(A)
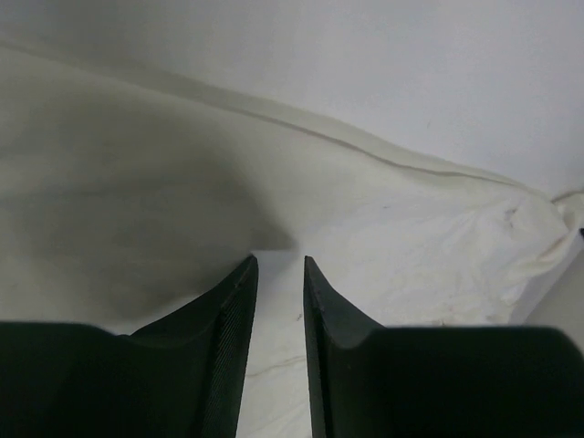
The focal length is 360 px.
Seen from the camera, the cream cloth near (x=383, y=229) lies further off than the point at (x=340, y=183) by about 37 mm.
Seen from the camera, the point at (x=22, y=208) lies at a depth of 89 mm.
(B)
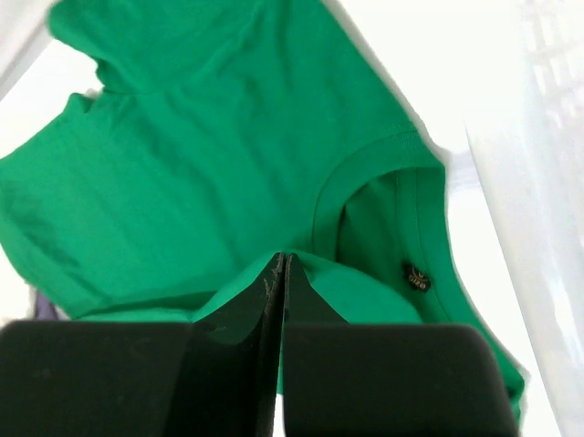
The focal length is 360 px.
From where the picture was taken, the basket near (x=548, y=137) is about 154 mm away.
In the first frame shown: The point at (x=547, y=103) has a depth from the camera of 232 mm.
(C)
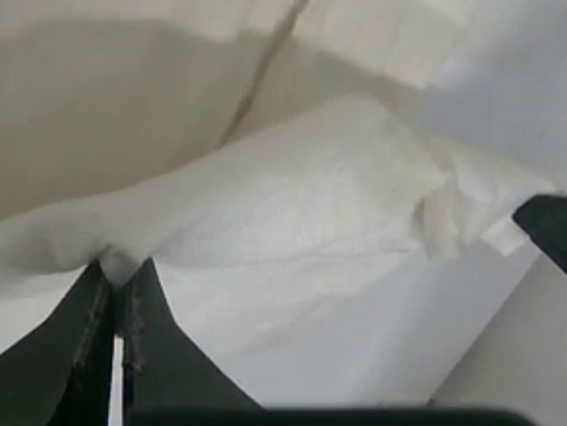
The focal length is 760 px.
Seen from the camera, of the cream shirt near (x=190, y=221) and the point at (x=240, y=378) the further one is the point at (x=240, y=378).
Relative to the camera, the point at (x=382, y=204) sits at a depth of 229 mm.
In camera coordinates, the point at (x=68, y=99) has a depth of 203 mm.
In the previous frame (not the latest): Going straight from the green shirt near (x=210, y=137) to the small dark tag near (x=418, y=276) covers 177 mm.
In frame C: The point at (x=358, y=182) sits 220 mm from the camera.
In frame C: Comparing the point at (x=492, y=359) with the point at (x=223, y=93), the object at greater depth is the point at (x=492, y=359).
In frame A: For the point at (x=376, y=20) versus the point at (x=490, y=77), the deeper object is the point at (x=490, y=77).
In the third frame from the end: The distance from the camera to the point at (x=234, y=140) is 114 mm.
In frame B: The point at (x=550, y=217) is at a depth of 164 mm.
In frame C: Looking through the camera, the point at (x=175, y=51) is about 221 mm away.
